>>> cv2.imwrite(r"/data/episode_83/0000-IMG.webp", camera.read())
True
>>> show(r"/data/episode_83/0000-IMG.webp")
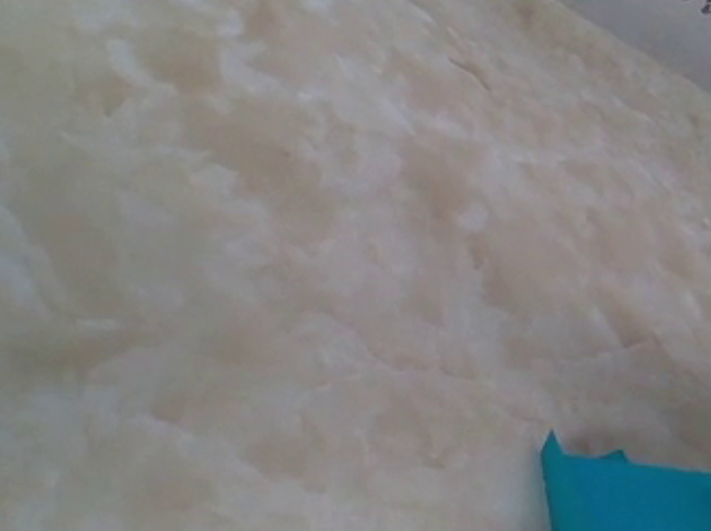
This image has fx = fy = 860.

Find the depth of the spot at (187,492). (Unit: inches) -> roughly 11.3 in
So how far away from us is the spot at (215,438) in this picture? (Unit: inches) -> roughly 11.8 in
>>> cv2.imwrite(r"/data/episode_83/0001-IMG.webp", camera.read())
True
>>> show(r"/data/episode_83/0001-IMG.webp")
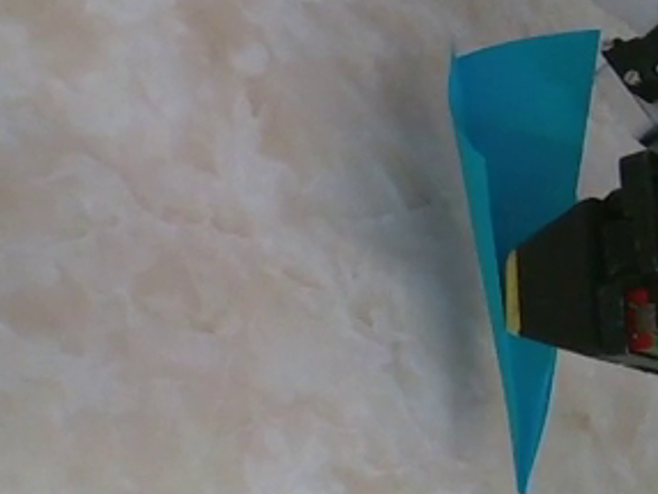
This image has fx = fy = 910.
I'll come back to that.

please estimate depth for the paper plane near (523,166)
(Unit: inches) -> roughly 16.1 in
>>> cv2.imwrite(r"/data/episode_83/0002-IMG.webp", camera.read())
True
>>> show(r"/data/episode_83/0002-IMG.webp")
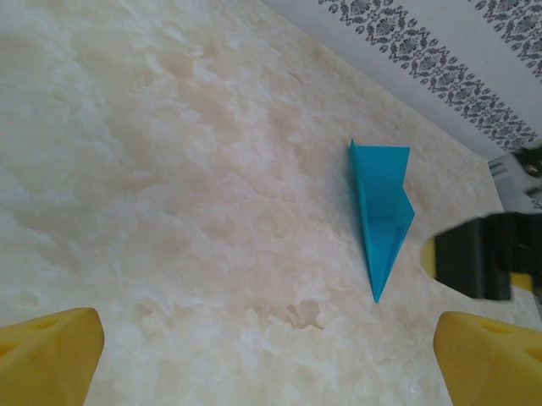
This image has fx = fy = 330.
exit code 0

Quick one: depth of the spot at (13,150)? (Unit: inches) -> roughly 8.8 in
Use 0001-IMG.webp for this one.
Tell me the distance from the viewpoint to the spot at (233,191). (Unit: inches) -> roughly 14.3 in
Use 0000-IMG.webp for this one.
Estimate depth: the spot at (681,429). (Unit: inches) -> roughly 16.9 in
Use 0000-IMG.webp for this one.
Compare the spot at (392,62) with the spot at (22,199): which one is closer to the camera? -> the spot at (22,199)
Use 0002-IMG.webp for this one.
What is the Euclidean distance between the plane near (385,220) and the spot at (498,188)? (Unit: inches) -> roughly 23.8 in
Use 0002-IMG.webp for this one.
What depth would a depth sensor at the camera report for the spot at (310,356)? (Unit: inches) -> roughly 11.7 in
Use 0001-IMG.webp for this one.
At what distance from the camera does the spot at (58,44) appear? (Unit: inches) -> roughly 12.8 in
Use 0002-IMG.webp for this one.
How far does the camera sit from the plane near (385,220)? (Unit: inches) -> roughly 16.2 in
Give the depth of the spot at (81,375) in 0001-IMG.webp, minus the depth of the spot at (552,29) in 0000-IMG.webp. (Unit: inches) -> -10.9 in
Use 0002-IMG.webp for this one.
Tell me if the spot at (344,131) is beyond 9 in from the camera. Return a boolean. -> true
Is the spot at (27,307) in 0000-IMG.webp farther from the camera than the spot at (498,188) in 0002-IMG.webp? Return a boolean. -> false
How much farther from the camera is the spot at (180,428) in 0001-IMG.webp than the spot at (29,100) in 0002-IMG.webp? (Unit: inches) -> 2.4 in
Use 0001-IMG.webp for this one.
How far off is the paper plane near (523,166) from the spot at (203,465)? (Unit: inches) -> roughly 7.7 in
